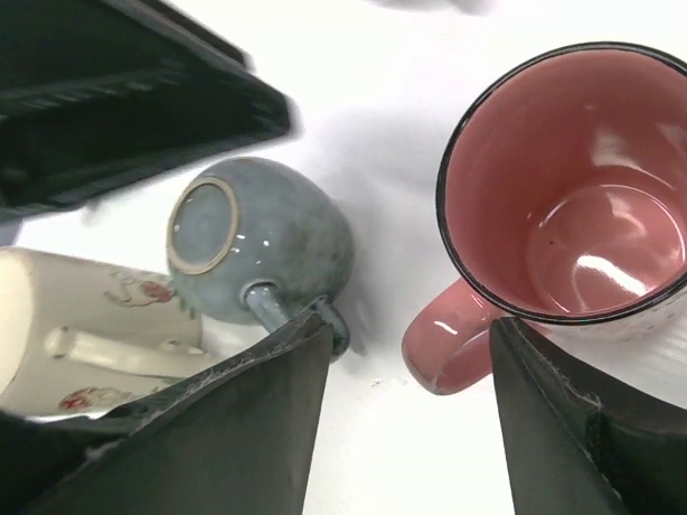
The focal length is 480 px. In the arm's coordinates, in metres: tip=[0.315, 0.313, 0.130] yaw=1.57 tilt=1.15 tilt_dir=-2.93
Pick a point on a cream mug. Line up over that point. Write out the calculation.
Cream mug: at (48, 322)
Spot straight below the gripper: (428, 327)
Gap right in the image ≈ -0.233 m
Gap up in the image ≈ 0.012 m
Image right, in the arm's axes = (cos(yaw), sin(yaw)) = (cos(1.57), sin(1.57)) = (0.001, 1.000)
Image up, in the arm's axes = (-sin(yaw), cos(yaw)) = (-1.000, 0.001)
Move = gap right × image right + gap up × image up = -0.233 × (0.001, 1.000) + 0.012 × (-1.000, 0.001) = (-0.012, -0.233) m
New position = tip + move = (0.315, 0.313) + (-0.012, -0.233) = (0.303, 0.080) m
Distance to move = √((-0.012)² + (-0.233)²) = 0.233 m
Already lined up (within 0.02 m)? 0.233 ≥ 0.02, so no
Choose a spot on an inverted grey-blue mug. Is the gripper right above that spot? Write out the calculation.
Inverted grey-blue mug: at (253, 237)
Spot straight below the gripper: (428, 327)
Gap right in the image ≈ -0.106 m
Gap up in the image ≈ 0.051 m
Image right, in the arm's axes = (cos(yaw), sin(yaw)) = (cos(1.57), sin(1.57)) = (0.001, 1.000)
Image up, in the arm's axes = (-sin(yaw), cos(yaw)) = (-1.000, 0.001)
Move = gap right × image right + gap up × image up = -0.106 × (0.001, 1.000) + 0.051 × (-1.000, 0.001) = (-0.051, -0.106) m
New position = tip + move = (0.315, 0.313) + (-0.051, -0.106) = (0.264, 0.207) m
Distance to move = √((-0.051)² + (-0.106)²) = 0.118 m
Lined up (within 0.02 m)? 0.118 ≥ 0.02, so no
